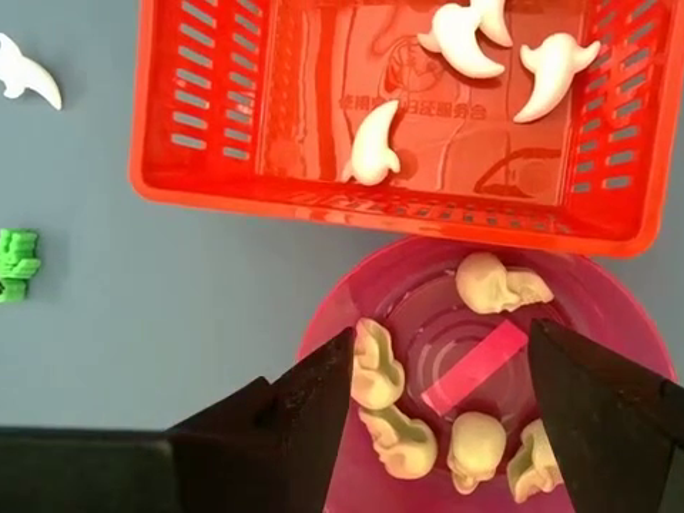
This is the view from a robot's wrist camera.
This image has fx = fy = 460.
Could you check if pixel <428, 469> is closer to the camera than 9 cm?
No

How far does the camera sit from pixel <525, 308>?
17.0 cm

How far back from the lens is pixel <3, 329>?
23.9 cm

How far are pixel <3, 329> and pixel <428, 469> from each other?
21.2 cm

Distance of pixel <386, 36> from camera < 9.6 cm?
No

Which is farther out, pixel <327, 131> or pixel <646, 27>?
Pixel <327, 131>

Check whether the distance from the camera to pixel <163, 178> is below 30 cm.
Yes

